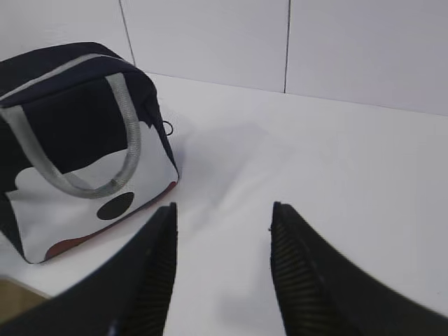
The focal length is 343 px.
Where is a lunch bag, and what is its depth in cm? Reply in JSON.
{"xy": [76, 132], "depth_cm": 38.0}
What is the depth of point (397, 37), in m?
0.60
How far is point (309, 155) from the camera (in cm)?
58.1
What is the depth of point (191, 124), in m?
0.68
